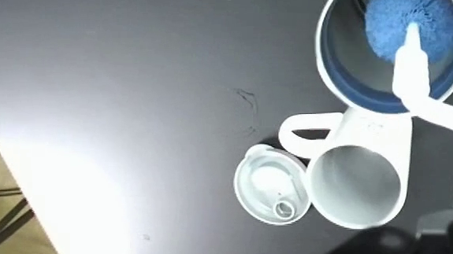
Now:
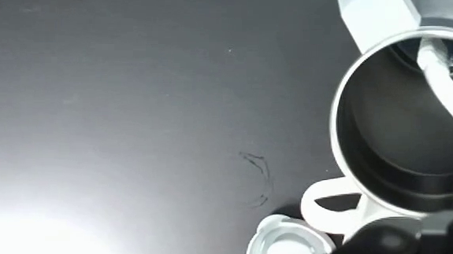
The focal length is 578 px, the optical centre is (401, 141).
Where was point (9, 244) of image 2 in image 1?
[31, 153]
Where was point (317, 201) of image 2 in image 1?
[294, 131]
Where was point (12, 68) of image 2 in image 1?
[43, 0]
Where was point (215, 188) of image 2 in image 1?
[210, 117]
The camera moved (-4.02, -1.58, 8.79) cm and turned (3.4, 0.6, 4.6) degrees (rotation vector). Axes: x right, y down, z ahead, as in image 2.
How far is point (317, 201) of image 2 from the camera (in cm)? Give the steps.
In image 1: (294, 131)
Lens distortion: small
With the camera's turn undone = (294, 131) rotated by (-3.4, -0.6, -4.6) degrees = (289, 174)
Disparity in x = 289 - 317 = -28 px
Pixels from centre = 289 - 401 = -112 px
Depth = (focal length · move right - pixels from centre · move ahead) / disparity = (578 · (-4.02) - (-112) · 8.79) / (-28) = (-2323.56 - (-984.48)) / (-28) = -1339.08 / (-28) = 47.8 cm
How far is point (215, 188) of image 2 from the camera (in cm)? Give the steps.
In image 1: (210, 117)
Lens distortion: small
With the camera's turn undone = (210, 117) rotated by (-3.4, -0.6, -4.6) degrees = (203, 167)
Disparity in y = 167 - 188 = -21 px
Pixels from centre = 167 - 141 = 26 px
Depth = (focal length · move down - pixels from centre · move ahead) / disparity = (578 · (-1.58) - 26 · 8.79) / (-21) = (-913.24 - 228.54) / (-21) = -1141.78 / (-21) = 54.4 cm
